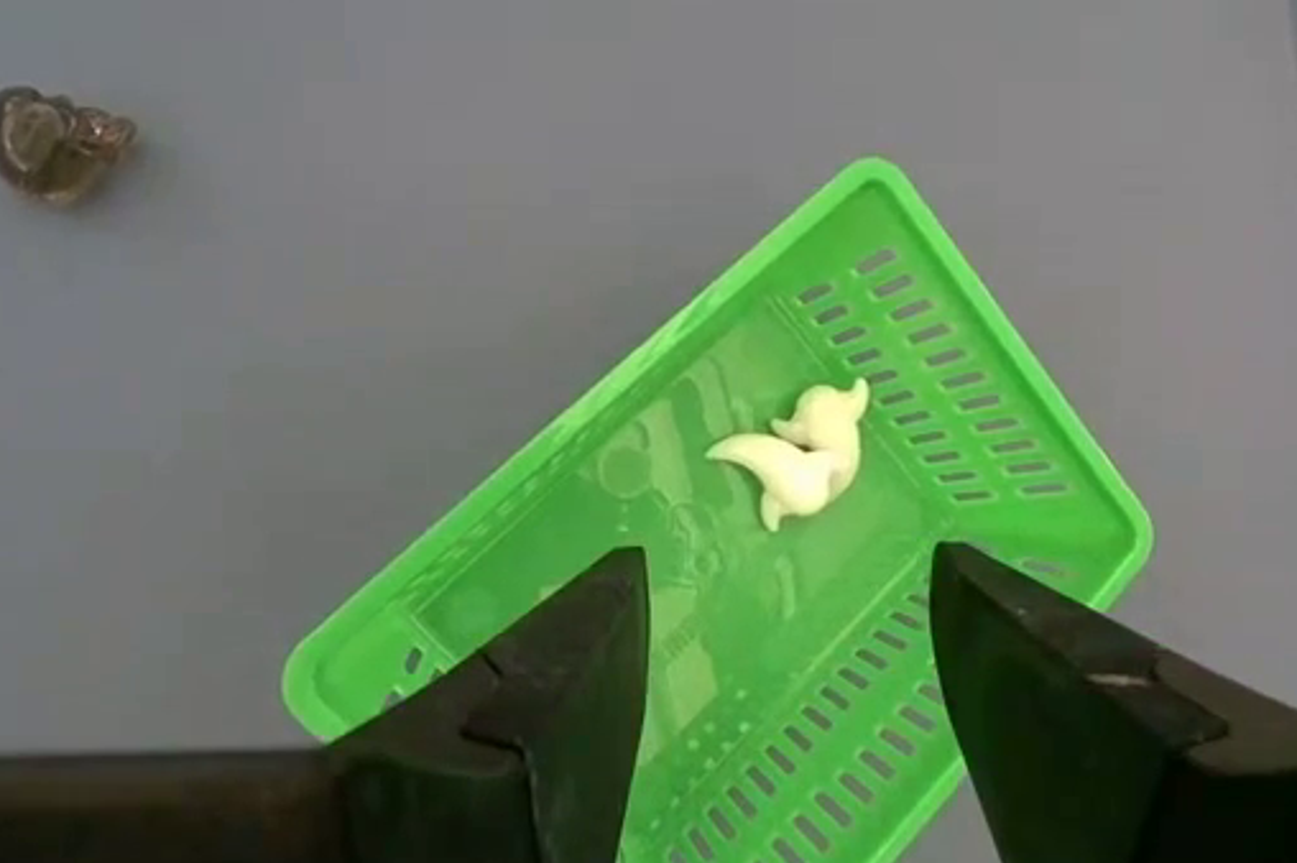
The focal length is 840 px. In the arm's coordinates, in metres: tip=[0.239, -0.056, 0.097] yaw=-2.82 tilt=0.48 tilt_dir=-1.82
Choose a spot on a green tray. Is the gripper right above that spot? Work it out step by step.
Green tray: pixel (1017, 448)
Where the gripper would land: (638, 553)
Error right in the image ≈ 0.083 m
Error up in the image ≈ 0.026 m
Image right, in the arm's axes = (cos(yaw), sin(yaw)) = (cos(-2.82), sin(-2.82)) = (-0.949, -0.316)
Image up, in the arm's axes = (-sin(yaw), cos(yaw)) = (0.316, -0.949)
Move = error right × image right + error up × image up = 0.083 × (-0.949, -0.316) + 0.026 × (0.316, -0.949) = (-0.071, -0.051) m
Goal = tip + move = (0.239, -0.056) + (-0.071, -0.051) = (0.168, -0.107) m
Distance to move = √((-0.071)² + (-0.051)²) = 0.087 m
Lined up (within 0.02 m)? 0.087 ≥ 0.02, so no
